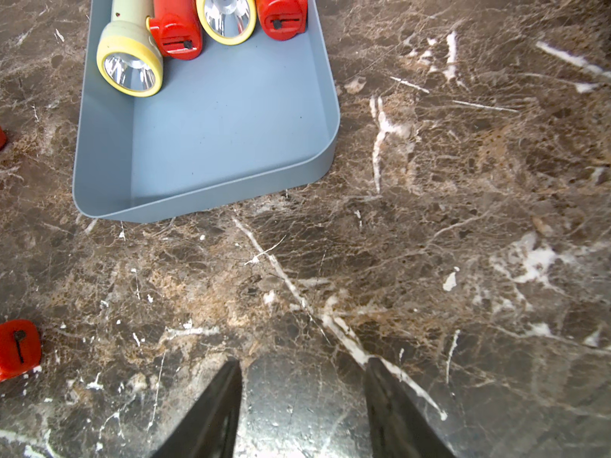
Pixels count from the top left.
To line the gripper up with the red flashlight located at (x=174, y=27), it needs to move 10 cm to the left.
The red flashlight located at (x=174, y=27) lies at roughly 21 cm from the camera.
The TCP, moving up or down in the tool frame to center on the red flashlight located at (x=174, y=27), needs to go 13 cm up.
